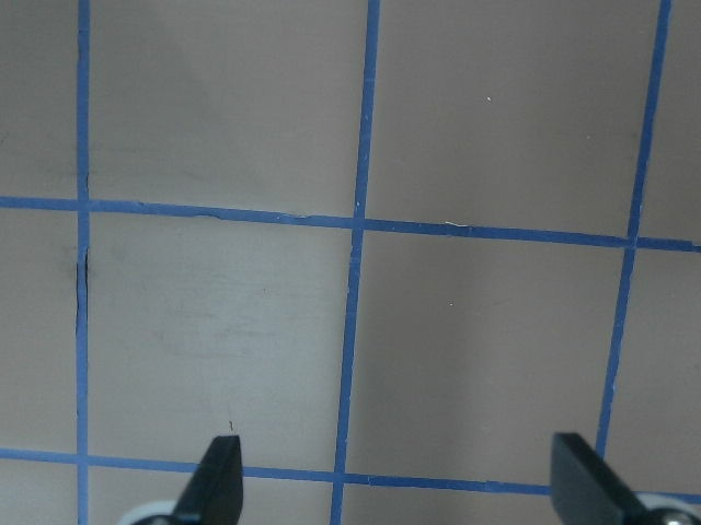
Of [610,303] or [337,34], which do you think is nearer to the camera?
[337,34]

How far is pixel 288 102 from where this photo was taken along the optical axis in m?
0.432

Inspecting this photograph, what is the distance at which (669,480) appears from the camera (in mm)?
476

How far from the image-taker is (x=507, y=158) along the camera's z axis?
0.438 meters

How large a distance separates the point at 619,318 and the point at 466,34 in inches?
11.15

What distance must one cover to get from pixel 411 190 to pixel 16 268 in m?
0.356

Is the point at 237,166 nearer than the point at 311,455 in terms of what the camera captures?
Yes

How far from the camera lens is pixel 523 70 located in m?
0.428

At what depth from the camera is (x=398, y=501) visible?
0.480m

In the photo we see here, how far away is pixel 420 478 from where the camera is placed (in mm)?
476

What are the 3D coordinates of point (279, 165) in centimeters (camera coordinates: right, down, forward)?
(-6.4, -8.6, 43.9)

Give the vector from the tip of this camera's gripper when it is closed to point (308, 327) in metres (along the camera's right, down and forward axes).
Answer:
(-0.053, -0.001, 0.297)

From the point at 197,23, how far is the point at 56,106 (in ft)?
0.461

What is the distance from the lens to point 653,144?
0.436 meters

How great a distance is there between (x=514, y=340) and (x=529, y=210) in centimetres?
11.7

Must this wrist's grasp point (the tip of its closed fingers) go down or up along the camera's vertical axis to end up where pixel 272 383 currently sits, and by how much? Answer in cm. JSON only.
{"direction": "down", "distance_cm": 5.1}

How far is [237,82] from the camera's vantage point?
0.430 m

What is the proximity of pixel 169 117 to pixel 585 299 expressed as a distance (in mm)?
397

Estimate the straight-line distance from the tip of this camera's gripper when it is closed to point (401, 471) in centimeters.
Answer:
34.6

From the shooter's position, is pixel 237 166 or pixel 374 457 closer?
pixel 237 166

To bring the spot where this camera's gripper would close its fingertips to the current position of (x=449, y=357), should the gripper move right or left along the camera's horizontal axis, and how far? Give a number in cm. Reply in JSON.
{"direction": "right", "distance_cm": 7.5}

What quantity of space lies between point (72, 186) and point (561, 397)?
0.475m

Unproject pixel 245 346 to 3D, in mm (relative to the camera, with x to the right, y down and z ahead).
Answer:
(-97, 74, 460)

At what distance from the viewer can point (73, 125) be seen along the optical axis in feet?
1.426

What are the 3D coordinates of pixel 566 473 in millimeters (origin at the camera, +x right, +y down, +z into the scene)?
(57, 56, 135)
